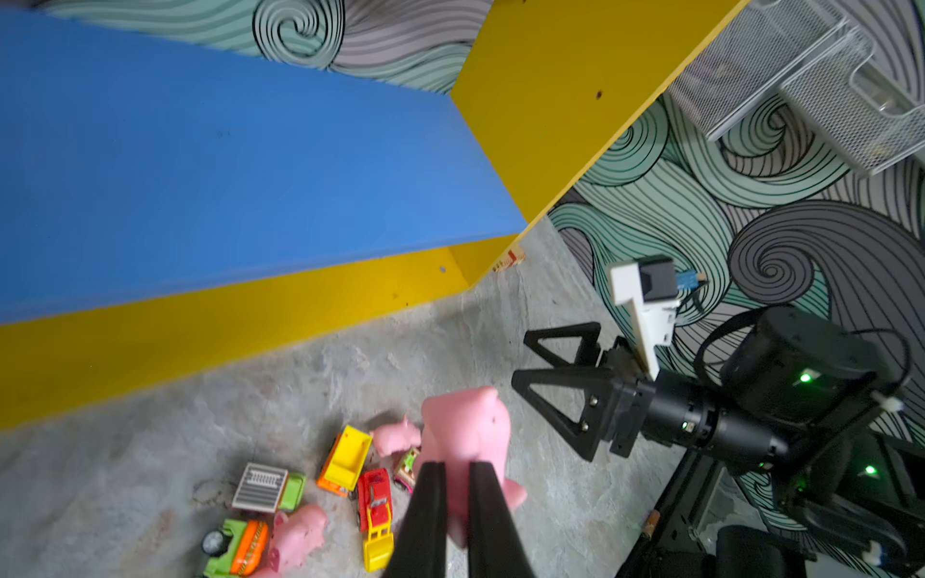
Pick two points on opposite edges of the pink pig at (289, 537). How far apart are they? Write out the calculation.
Real span ≈ 3.8 cm
Opposite edges: (271, 534), (323, 543)
Span in pixels = √((323 − 271)² + (543 − 534)²) = 53 px
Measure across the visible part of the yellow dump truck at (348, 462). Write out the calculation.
Real span ≈ 3.0 cm
Opposite edges: (329, 454), (362, 468)
Span in pixels = √((362 − 329)² + (468 − 454)²) = 36 px
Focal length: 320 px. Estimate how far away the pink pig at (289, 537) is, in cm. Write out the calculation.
Distance = focal length × real span / span in pixels = 320 × 3.8 / 53 = 22.9 cm
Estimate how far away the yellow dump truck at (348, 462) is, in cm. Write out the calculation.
Distance = focal length × real span / span in pixels = 320 × 3.0 / 36 = 26.7 cm
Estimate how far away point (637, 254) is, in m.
0.637
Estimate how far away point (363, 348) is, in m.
0.362
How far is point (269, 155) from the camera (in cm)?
24.2
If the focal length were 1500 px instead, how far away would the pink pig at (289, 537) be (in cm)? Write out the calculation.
Distance = focal length × real span / span in pixels = 1500 × 3.8 / 53 = 107.5 cm
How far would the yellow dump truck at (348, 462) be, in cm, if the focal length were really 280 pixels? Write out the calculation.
Distance = focal length × real span / span in pixels = 280 × 3.0 / 36 = 23.3 cm
